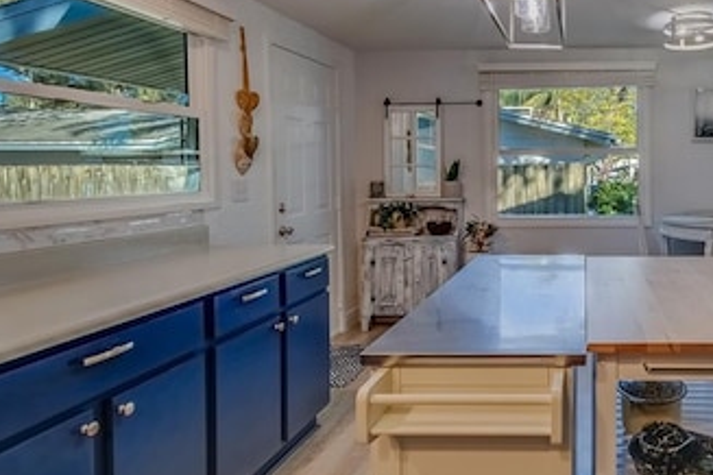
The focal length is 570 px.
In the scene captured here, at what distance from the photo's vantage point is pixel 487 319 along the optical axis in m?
1.56

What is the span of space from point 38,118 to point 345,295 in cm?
271

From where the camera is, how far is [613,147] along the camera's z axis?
14.1 feet

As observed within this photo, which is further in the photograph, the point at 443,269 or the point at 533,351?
the point at 443,269

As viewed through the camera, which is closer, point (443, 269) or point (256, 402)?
point (256, 402)

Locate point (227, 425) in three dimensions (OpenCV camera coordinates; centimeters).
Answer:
(-41, 64, 228)

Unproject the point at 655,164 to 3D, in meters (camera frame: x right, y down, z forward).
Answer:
(2.44, -0.58, 4.19)

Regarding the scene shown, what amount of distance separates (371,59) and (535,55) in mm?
1365

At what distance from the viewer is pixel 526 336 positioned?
1.40m

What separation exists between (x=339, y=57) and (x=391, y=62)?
48 centimetres

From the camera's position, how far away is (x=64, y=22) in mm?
2376

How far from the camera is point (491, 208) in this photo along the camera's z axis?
460 centimetres

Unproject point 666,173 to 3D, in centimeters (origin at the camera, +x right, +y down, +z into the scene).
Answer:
(253, -50, 418)

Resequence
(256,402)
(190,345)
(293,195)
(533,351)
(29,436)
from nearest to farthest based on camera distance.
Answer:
(533,351) < (29,436) < (190,345) < (256,402) < (293,195)

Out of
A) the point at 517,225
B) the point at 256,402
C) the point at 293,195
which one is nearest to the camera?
the point at 256,402

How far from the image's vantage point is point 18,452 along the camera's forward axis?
5.15ft

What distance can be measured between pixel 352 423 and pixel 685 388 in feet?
5.39

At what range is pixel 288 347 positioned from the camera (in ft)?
8.58

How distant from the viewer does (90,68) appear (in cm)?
249

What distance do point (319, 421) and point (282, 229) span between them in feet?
3.69

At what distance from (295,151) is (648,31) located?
100 inches

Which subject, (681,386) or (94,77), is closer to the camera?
(681,386)

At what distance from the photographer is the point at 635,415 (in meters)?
1.73
